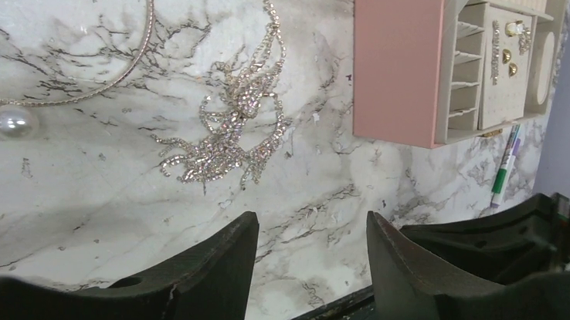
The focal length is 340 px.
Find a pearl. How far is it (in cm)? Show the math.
Pixel: (18, 124)
Edge pixels: (18, 106), (18, 139)
Size in the image = 139 - 106 = 33 px
Actual size ≈ 1.5 cm
Depth = focal length · actual size / size in the image = 340 · 1.5 / 33 = 15.5 cm
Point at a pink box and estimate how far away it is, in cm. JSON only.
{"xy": [398, 14], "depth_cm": 23.3}
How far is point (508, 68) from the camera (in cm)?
29.8
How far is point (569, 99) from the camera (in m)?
0.68
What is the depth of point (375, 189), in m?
0.33
